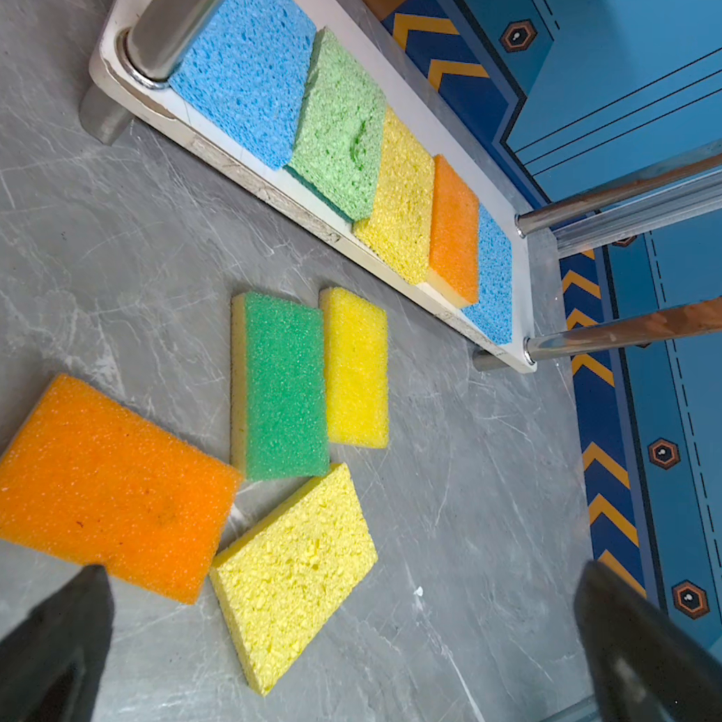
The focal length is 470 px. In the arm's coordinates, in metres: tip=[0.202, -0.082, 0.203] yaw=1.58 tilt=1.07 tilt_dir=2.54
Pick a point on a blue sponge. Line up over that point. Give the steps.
Blue sponge: at (490, 311)
Where the gripper would land: (52, 542)
Gap right in the image ≈ 0.326 m
Gap up in the image ≈ 0.173 m
Image right, in the arm's axes = (cos(yaw), sin(yaw)) = (cos(1.58), sin(1.58)) = (-0.009, 1.000)
Image up, in the arm's axes = (-sin(yaw), cos(yaw)) = (-1.000, -0.009)
Move = gap right × image right + gap up × image up = 0.326 × (-0.009, 1.000) + 0.173 × (-1.000, -0.009) = (-0.176, 0.324) m
New position = tip + move = (0.202, -0.082) + (-0.176, 0.324) = (0.026, 0.242) m
Length of the move = √((-0.176)² + 0.324²) = 0.369 m
Lined up before moving (within 0.02 m)? 0.369 ≥ 0.02, so no
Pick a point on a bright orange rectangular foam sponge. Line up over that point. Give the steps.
Bright orange rectangular foam sponge: at (100, 491)
Where the gripper would land: (52, 542)
Gap right in the image ≈ 0.017 m
Gap up in the image ≈ 0.020 m
Image right, in the arm's axes = (cos(yaw), sin(yaw)) = (cos(1.58), sin(1.58)) = (-0.009, 1.000)
Image up, in the arm's axes = (-sin(yaw), cos(yaw)) = (-1.000, -0.009)
Move = gap right × image right + gap up × image up = 0.017 × (-0.009, 1.000) + 0.020 × (-1.000, -0.009) = (-0.020, 0.017) m
New position = tip + move = (0.202, -0.082) + (-0.020, 0.017) = (0.182, -0.065) m
Length of the move = √((-0.020)² + 0.017²) = 0.026 m
Lined up before moving (within 0.02 m)? 0.026 ≥ 0.02, so no
